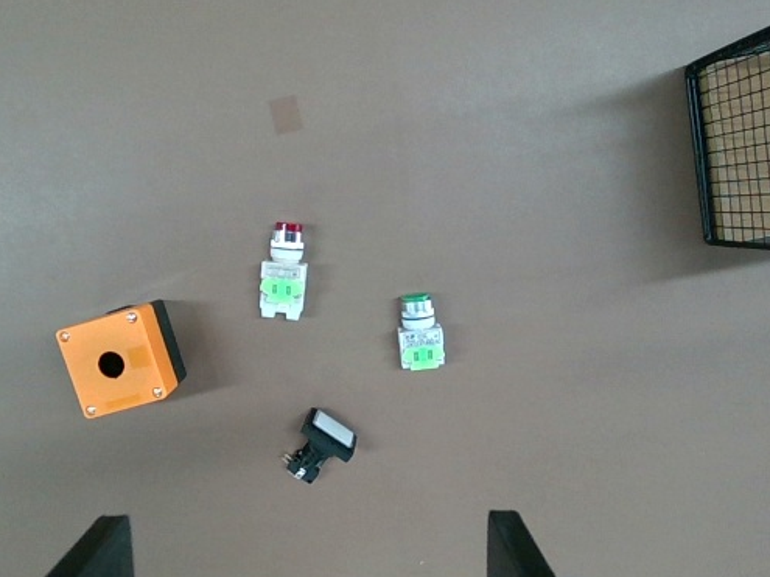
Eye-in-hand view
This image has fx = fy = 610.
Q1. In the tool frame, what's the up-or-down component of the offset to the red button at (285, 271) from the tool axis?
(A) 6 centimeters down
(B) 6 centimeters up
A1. (B) 6 centimeters up

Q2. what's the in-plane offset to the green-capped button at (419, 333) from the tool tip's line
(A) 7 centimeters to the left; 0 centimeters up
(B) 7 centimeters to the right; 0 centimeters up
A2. (B) 7 centimeters to the right; 0 centimeters up

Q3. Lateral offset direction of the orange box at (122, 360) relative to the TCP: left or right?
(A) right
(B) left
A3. (B) left

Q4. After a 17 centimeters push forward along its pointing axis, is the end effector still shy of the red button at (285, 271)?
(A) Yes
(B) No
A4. (A) Yes

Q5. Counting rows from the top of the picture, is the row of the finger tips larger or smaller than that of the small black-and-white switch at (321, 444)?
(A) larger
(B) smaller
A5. (A) larger

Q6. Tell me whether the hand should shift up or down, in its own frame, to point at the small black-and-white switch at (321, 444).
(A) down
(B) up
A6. (A) down

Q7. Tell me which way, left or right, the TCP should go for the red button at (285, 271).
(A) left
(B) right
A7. (A) left

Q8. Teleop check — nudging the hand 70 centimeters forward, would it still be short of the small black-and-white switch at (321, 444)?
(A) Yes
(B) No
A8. (B) No

